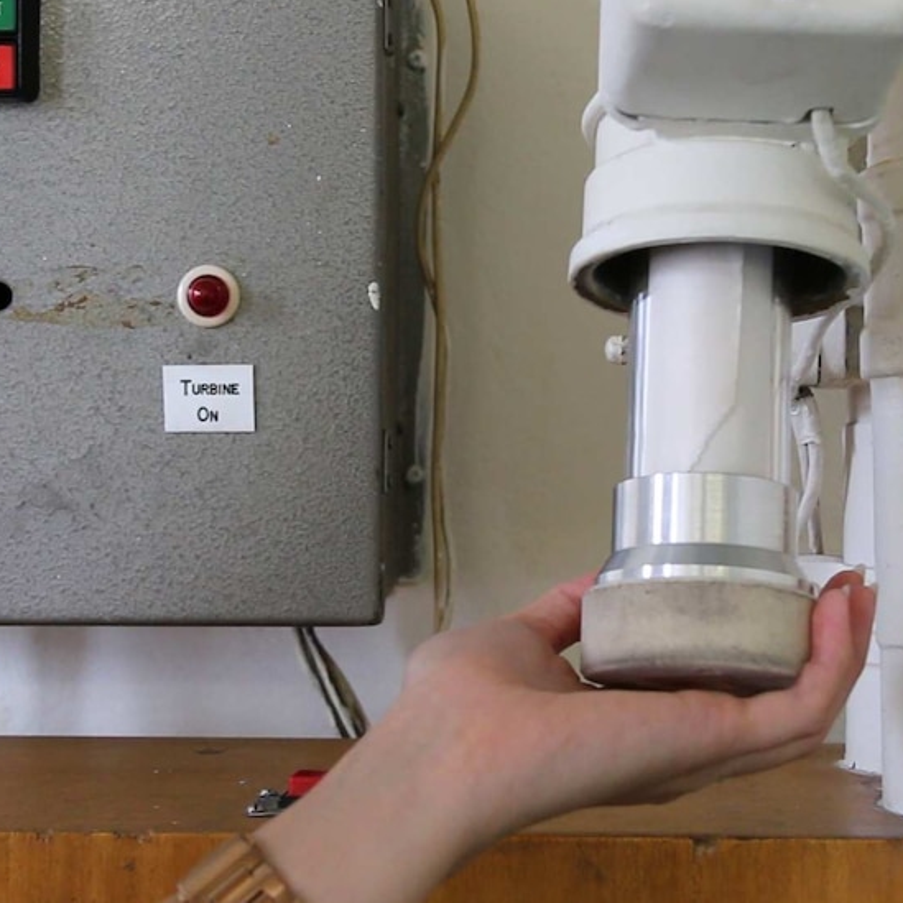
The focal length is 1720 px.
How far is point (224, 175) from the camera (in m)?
0.879
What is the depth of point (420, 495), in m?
1.064
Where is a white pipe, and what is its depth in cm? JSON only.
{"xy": [862, 558], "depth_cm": 82.6}
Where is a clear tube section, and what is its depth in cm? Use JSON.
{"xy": [709, 365], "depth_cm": 66.2}
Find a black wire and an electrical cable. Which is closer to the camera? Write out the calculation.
Black wire: at (316, 676), depth ≈ 106.1 cm
Electrical cable: at (821, 329), depth ≈ 74.4 cm
Depths: 74.4 < 106.1
Closer: electrical cable
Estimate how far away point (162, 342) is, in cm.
88.0
